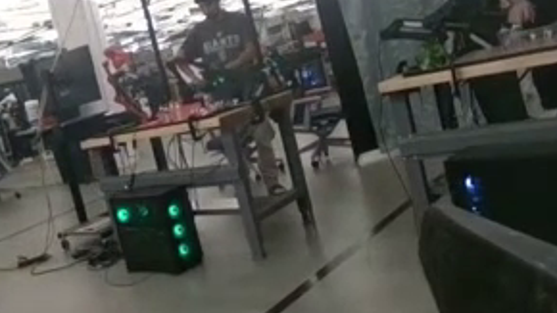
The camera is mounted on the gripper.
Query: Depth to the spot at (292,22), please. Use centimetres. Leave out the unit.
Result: 456.2
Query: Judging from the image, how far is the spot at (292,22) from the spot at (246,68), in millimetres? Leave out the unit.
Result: 933
